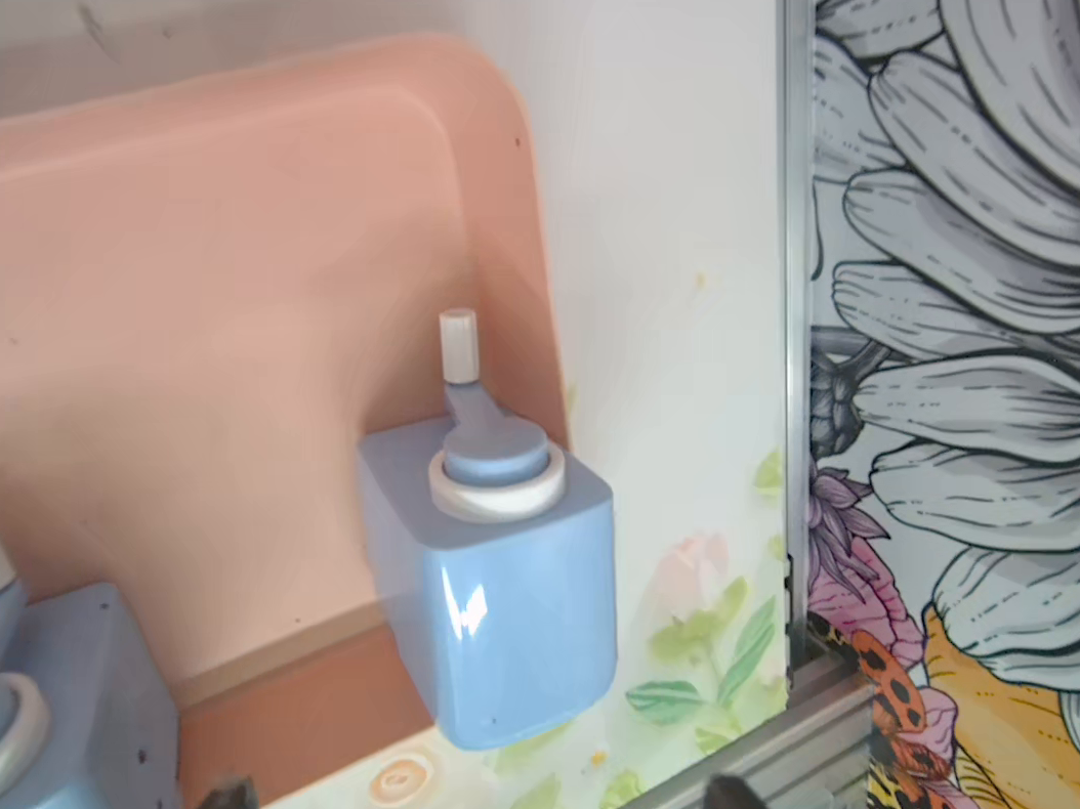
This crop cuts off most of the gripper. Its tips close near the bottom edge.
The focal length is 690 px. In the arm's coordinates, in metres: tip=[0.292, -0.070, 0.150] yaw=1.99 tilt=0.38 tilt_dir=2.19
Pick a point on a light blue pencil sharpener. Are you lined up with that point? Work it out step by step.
Light blue pencil sharpener: pixel (487, 508)
Going straight down, the gripper lands at: (324, 414)
Offset right in the picture: about 0.029 m
Offset up in the picture: about -0.002 m
Picture right, in the arm's axes = (cos(yaw), sin(yaw)) = (cos(1.99), sin(1.99)) = (-0.407, 0.913)
Picture up, in the arm's axes = (-sin(yaw), cos(yaw)) = (-0.913, -0.407)
Move = offset right * picture right + offset up * picture up = 0.029 * (-0.407, 0.913) + (-0.002) * (-0.913, -0.407) = (-0.010, 0.027) m
New position = tip + move = (0.292, -0.070) + (-0.010, 0.027) = (0.282, -0.043) m
Length of the move = sqrt((-0.010)^2 + 0.027^2) = 0.029 m
Lined up (within 0.02 m)? 0.029 >= 0.02, so no
